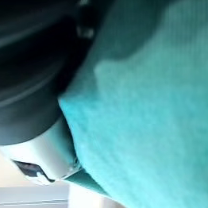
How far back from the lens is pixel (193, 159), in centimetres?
8.2
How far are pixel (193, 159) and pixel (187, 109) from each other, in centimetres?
1.8
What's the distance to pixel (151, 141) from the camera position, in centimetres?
8.9
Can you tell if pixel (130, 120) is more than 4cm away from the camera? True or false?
True.
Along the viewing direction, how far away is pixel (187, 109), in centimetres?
7.8
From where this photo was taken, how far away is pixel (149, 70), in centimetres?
8.3
